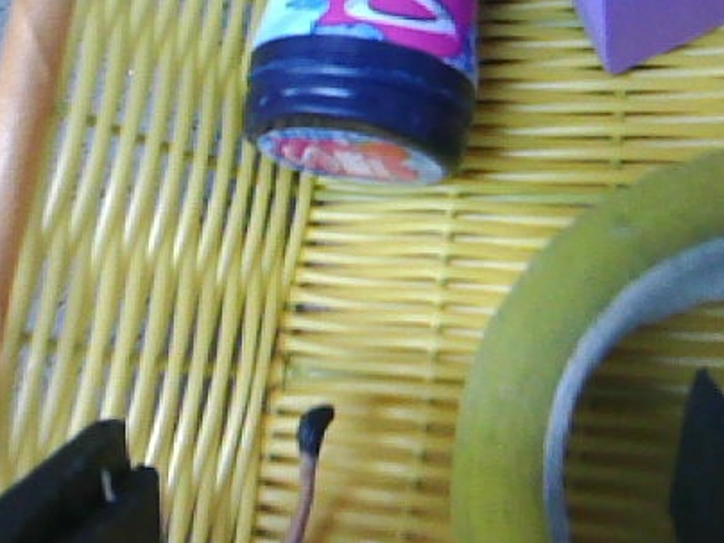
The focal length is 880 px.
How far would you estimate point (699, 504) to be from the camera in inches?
4.20

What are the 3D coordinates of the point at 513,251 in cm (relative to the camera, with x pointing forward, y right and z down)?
(19.9, 3.4, -0.4)

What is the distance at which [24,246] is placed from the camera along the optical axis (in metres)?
0.171

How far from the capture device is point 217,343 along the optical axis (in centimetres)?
19.8

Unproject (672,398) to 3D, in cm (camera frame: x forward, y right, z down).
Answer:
(18.5, 6.5, 2.7)

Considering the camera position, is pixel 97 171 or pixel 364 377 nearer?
pixel 97 171

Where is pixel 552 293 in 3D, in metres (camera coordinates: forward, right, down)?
(0.147, 0.032, 0.004)

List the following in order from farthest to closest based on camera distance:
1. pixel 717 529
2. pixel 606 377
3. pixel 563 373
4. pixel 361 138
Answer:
pixel 606 377, pixel 361 138, pixel 563 373, pixel 717 529

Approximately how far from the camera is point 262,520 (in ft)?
0.646

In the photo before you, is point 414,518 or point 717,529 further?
point 414,518

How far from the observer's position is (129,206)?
185mm

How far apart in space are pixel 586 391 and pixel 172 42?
116 mm

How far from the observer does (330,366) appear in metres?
0.203

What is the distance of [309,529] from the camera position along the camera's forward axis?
0.194 meters

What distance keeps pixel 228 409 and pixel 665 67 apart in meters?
0.126

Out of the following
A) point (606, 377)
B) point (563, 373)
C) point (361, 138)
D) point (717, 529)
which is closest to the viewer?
point (717, 529)

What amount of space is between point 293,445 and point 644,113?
110 mm

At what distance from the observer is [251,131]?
17.9 centimetres

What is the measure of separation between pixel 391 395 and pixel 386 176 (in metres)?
0.049

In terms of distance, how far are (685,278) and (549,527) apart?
4.8 cm

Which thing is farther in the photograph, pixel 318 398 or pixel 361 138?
pixel 318 398

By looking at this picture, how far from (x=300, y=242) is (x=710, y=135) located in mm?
97

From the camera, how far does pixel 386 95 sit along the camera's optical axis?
16.5cm
